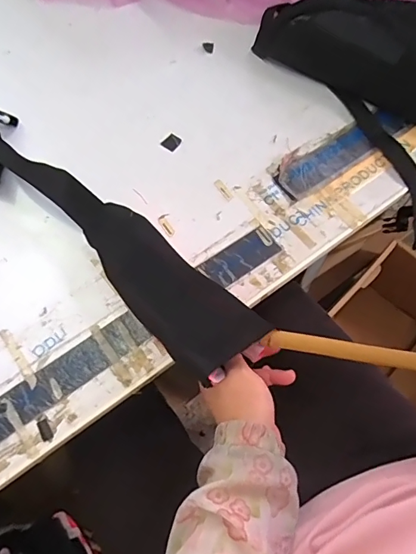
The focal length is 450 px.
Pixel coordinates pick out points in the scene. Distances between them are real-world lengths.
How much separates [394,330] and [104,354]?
0.940 meters

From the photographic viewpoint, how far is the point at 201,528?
1.102 feet

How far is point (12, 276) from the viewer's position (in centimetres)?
50.4

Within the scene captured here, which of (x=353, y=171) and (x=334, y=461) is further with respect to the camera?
(x=353, y=171)

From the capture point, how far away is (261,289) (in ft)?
1.611

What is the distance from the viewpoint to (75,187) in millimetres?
493

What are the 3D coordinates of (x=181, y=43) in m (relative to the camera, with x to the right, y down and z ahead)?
(-0.037, -0.326, 0.618)

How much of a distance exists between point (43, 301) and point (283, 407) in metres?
0.278

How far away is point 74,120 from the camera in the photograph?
579 millimetres

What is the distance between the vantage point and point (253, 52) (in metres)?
0.601

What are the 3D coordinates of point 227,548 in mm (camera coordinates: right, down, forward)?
(14, 190, 320)

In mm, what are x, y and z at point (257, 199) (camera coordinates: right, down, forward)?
(58, -91, 527)

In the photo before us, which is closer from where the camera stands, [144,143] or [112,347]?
[112,347]

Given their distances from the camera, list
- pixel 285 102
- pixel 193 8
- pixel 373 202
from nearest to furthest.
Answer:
pixel 373 202 → pixel 285 102 → pixel 193 8

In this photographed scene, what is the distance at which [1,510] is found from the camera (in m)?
0.617

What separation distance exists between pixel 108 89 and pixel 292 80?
0.245 meters

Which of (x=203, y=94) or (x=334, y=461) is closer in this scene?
(x=334, y=461)

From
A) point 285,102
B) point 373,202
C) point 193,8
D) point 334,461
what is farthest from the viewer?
point 193,8

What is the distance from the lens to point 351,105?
1.846 ft

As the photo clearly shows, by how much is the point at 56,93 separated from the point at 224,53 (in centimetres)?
23.3

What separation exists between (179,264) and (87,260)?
11.2 centimetres

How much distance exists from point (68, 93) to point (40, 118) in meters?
0.052

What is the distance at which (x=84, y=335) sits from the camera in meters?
0.474
